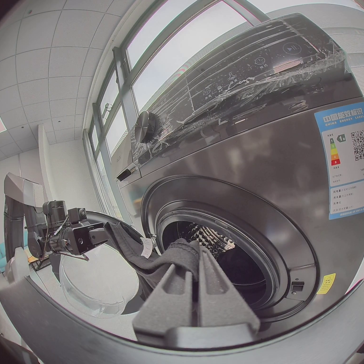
Check whether the distance from the camera to the surface at x=298, y=133 exceeds 2 inches. Return a boolean.
True

Which object, the surface at x=106, y=104 or the surface at x=149, y=172, has more distance to the camera?
The surface at x=106, y=104

Estimate how far from the lens the surface at x=224, y=82 is. (Unit: inches)
4.2 inches

Let me know whether the surface at x=124, y=172 is farther from the camera than 20 inches. Return a boolean.
False

